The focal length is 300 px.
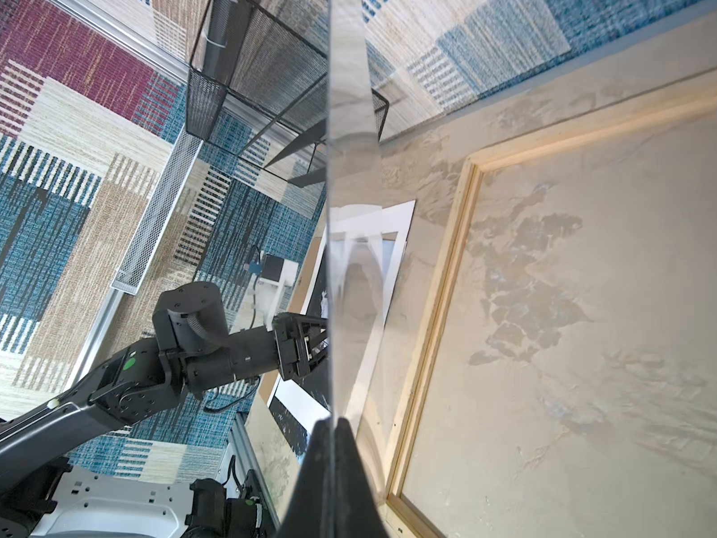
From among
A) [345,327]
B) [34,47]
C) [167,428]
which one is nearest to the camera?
[345,327]

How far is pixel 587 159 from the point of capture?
1.070 feet

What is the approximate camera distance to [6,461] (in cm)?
30.4

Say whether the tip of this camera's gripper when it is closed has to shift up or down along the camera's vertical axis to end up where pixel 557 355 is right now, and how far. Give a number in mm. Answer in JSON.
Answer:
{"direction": "down", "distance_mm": 22}

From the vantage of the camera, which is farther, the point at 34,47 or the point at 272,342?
the point at 34,47

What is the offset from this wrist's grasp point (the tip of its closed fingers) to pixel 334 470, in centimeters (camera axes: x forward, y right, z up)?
(-2.3, 0.4, 0.5)

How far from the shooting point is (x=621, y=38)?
358 millimetres

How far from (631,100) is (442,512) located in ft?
1.354

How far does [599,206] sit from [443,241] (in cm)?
16.8

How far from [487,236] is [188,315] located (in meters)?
0.357

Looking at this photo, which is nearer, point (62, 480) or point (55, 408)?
point (55, 408)

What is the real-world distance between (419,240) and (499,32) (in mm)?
272

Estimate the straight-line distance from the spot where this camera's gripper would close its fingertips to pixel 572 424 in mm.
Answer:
258

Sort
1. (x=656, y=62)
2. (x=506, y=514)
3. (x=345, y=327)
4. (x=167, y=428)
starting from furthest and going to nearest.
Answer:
1. (x=167, y=428)
2. (x=656, y=62)
3. (x=506, y=514)
4. (x=345, y=327)

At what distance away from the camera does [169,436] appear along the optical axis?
76.1 centimetres

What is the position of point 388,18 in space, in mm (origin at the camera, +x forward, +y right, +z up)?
(437, 41, 339)

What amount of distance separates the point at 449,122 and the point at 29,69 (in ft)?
2.777

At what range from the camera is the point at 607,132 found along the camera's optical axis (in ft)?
1.043

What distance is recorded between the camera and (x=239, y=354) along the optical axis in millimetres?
358

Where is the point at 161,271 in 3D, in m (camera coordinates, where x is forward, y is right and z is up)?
(0.719, -0.498, -0.004)

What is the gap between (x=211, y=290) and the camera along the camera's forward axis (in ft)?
1.098

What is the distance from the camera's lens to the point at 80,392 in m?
0.326

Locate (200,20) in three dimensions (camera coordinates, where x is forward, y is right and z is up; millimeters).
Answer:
(534, -298, 436)

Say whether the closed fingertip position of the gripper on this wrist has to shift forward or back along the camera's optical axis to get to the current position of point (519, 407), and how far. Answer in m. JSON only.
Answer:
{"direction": "forward", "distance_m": 0.203}

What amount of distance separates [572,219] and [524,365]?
143mm

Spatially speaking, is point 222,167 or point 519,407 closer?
point 519,407

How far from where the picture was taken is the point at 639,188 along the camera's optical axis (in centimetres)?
28.4
